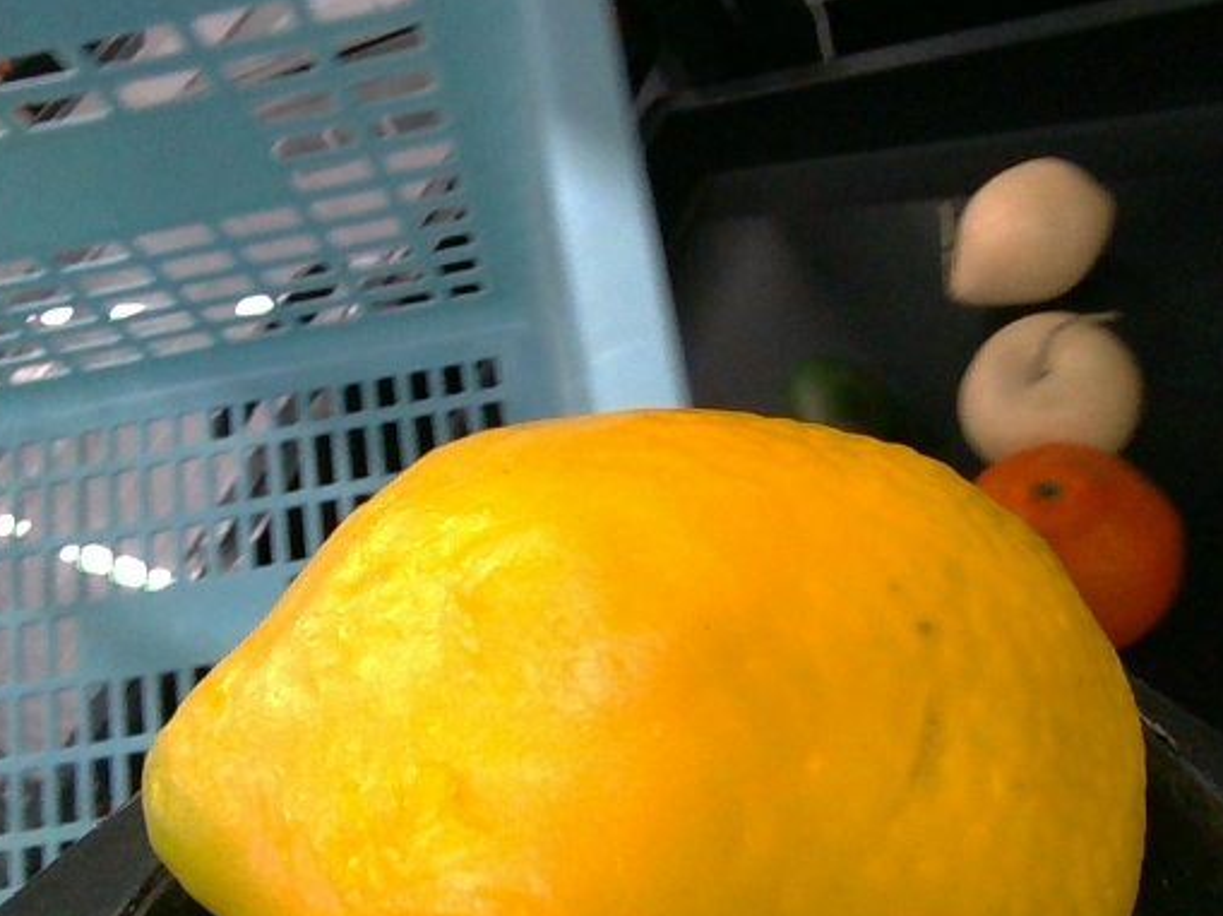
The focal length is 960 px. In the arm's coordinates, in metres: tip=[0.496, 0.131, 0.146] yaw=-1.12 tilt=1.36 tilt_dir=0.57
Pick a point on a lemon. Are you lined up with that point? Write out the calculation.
Lemon: pixel (661, 729)
Where the gripper would land if lowered vertically: (693, 701)
Offset right in the image ≈ 0.012 m (as if seen from straight overhead; perspective puts the point's pixel left of the landing spot)
Offset up in the image ≈ -0.025 m
Image right, in the arm's axes = (cos(yaw), sin(yaw)) = (cos(-1.12), sin(-1.12)) = (0.436, -0.900)
Image up, in the arm's axes = (-sin(yaw), cos(yaw)) = (0.900, 0.436)
Move = offset right × image right + offset up × image up = 0.012 × (0.436, -0.900) + (-0.025) × (0.900, 0.436) = (-0.017, -0.022) m
New position = tip + move = (0.496, 0.131) + (-0.017, -0.022) = (0.479, 0.109) m
Length of the move = √((-0.017)² + (-0.022)²) = 0.028 m
Lined up (within 0.02 m)? 0.028 ≥ 0.02, so no
